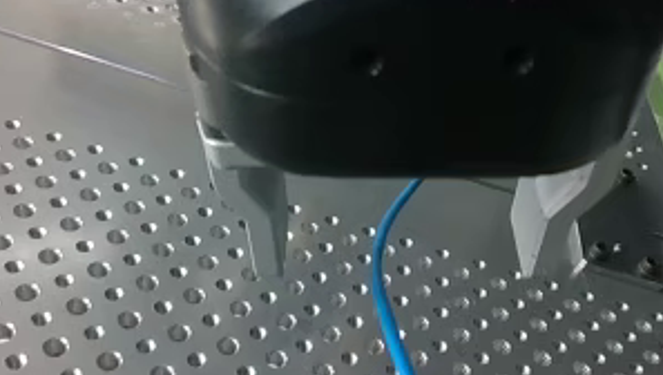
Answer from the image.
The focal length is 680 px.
**Question:** Please estimate how far the point at x=588, y=219 lies from the point at x=331, y=204. [m]
**Answer:** 0.154m.

**Question:** How distant is the point at x=608, y=235 from the point at x=521, y=302? [m]
**Answer:** 0.087m.

**Question:** Is the point at x=608, y=235 nearer the camera than the point at x=521, y=302 is?
**Answer:** No.

